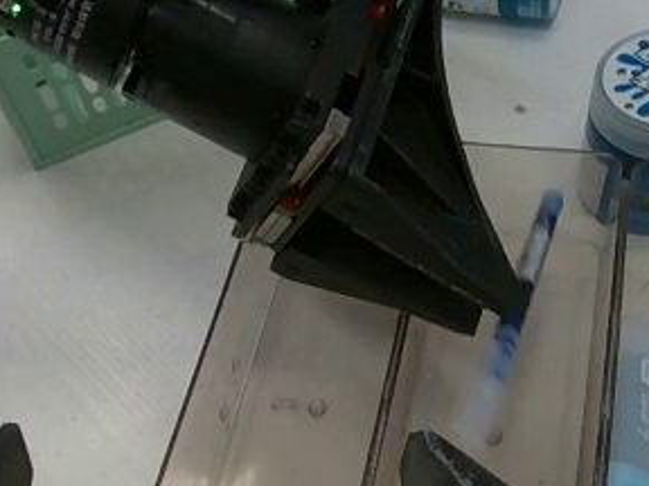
Judging by depth only, is the point at x=442, y=172 nearer to the viewer than the point at x=109, y=102? Yes or no?
yes
Is the point at x=102, y=455 at a shallower depth than the point at x=460, y=239? Yes or no?
no
What is the depth value of the point at x=287, y=77, in centimetres? No need to be exact. Write numbers in words.
thirty centimetres
What's the camera depth reading for the point at x=496, y=181, in centimetres? No need to be exact. Write numbers in words.
forty-two centimetres
Is the point at x=262, y=439 nearer than 20 centimetres to the camera or not? Yes or no?
no
What's the length of the vector from the point at x=442, y=172 to the point at x=496, y=181, in centimetres? No need to be exact. Write numbers in words.
eleven centimetres
